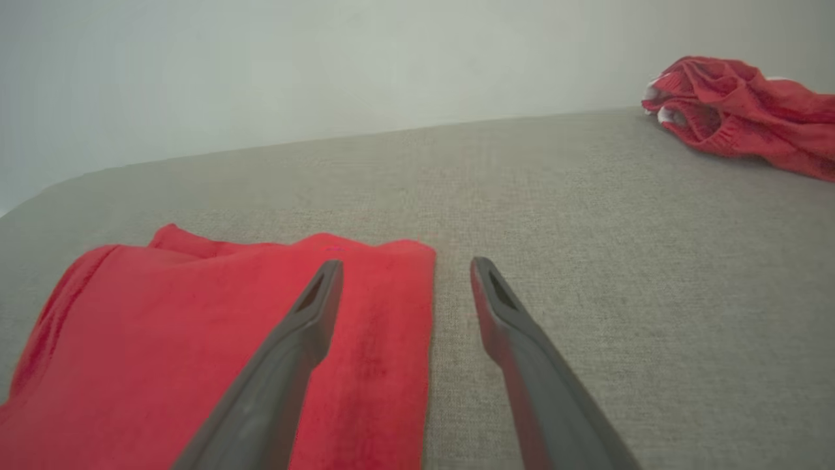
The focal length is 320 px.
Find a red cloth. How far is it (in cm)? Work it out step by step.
Pixel: (740, 115)
Opposite edges: (735, 156), (756, 67)
Apparent size = √((756 − 735)² + (156 − 67)²) = 91 px
Physical size ≈ 6.1 cm
Distance from the camera = focal length × physical size ÷ apparent size = 320 × 6.1 ÷ 91 = 21.5 cm
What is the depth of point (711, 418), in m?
0.126
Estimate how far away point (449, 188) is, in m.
0.262
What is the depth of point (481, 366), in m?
0.152
